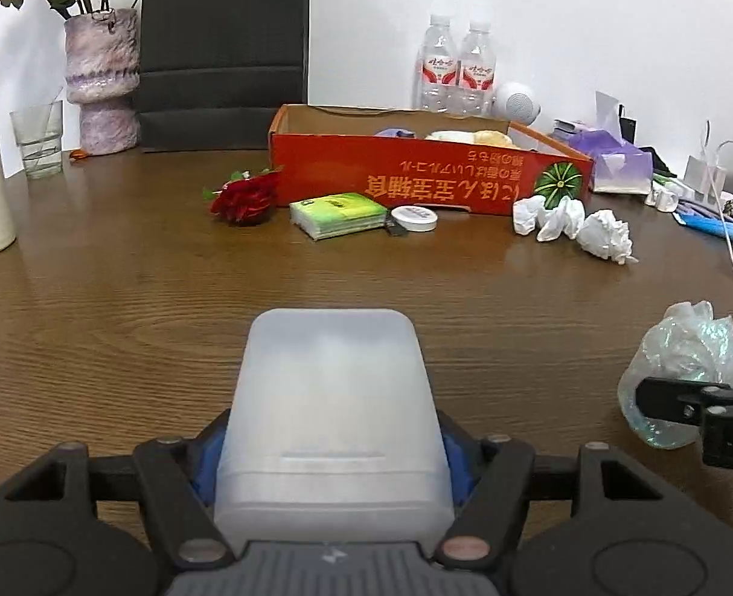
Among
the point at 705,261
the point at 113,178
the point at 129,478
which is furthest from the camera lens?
the point at 113,178

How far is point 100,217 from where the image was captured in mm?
378

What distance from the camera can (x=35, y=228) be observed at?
354 millimetres

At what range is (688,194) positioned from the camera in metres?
0.633

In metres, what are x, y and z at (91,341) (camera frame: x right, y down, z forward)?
(-0.154, 0.024, 0.219)

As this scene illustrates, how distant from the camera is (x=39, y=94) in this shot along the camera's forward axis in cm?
63.3

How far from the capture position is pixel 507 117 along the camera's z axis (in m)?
0.685

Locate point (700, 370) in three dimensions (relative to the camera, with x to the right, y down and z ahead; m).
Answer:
(0.155, 0.032, 0.164)

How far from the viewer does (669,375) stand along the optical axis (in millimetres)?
173

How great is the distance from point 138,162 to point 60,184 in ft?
0.399

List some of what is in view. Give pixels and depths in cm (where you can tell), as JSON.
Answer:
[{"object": "frosted plastic box", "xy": [332, 416]}, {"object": "wooden table", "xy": [97, 326], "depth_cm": 23.3}]

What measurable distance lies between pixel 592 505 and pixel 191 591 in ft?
0.224

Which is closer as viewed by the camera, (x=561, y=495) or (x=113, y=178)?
(x=561, y=495)

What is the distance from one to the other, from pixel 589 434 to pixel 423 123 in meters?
0.508

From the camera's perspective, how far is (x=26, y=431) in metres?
0.157

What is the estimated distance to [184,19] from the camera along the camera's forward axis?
52.4 centimetres

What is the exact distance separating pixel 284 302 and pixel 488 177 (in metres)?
0.251

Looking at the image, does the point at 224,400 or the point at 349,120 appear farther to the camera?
the point at 349,120
